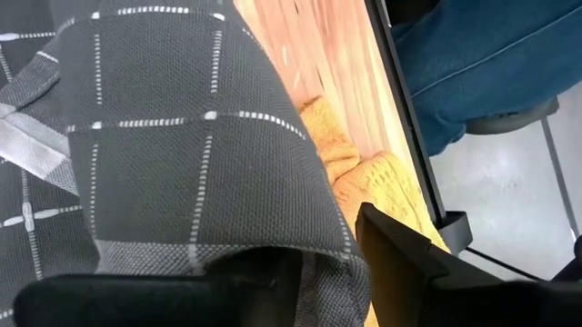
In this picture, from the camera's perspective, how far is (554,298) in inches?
1.31

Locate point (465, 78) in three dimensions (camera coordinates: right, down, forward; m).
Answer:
(0.221, -0.114, 0.377)

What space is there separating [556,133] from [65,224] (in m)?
1.915

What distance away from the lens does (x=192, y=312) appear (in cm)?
3.6

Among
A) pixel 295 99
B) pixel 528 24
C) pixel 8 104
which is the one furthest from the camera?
pixel 528 24

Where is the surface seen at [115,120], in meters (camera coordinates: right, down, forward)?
(-0.055, -0.014, 0.090)

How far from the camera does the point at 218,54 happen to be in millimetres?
90

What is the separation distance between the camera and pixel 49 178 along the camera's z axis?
13.5 centimetres

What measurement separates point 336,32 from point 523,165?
5.108ft

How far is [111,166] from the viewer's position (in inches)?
3.36

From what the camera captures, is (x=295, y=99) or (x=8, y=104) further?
(x=295, y=99)

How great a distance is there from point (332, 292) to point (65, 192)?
0.131 m

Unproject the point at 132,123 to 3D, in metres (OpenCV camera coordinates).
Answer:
(-0.048, -0.013, 0.087)

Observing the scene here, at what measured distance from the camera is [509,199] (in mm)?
1306

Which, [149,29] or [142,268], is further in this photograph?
[149,29]

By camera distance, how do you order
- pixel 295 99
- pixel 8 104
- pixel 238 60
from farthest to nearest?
pixel 295 99 → pixel 8 104 → pixel 238 60

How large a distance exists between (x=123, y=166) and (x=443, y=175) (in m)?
1.265

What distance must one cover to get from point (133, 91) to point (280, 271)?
71mm

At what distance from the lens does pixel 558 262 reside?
54.23 inches

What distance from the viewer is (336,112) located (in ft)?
0.703

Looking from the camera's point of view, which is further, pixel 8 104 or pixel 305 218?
pixel 8 104

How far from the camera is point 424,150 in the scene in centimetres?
24.6

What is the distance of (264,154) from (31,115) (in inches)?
5.25
